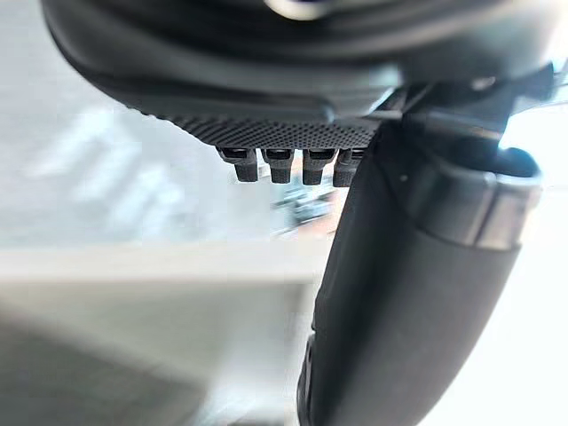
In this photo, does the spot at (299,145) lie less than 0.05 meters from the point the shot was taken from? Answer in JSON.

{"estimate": false}

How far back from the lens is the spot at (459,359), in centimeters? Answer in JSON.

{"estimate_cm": 5.5}

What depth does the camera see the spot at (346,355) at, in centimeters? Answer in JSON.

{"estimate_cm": 6.1}

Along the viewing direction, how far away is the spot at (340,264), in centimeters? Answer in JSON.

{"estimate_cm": 6.4}

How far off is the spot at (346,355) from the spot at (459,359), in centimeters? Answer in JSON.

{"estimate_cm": 2.3}

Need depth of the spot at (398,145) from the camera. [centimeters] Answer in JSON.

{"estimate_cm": 5.1}

